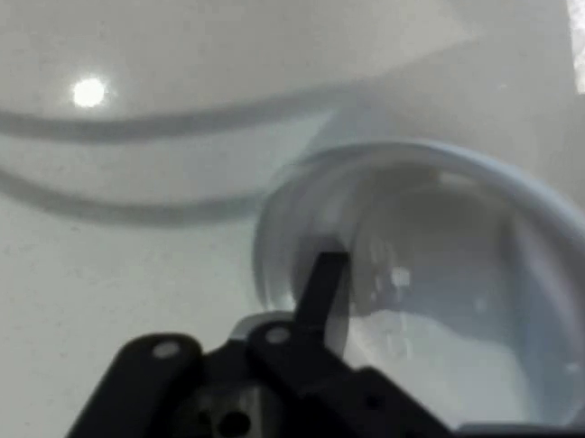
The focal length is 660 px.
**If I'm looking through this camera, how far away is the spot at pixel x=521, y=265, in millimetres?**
155 millimetres

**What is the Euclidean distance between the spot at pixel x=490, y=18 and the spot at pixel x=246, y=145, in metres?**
0.062 metres

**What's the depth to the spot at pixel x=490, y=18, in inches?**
5.4 inches

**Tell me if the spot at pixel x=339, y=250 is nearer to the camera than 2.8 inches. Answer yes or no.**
no

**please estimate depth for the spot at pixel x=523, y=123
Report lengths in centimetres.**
14.6 centimetres

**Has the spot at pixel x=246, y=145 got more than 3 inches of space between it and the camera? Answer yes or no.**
yes

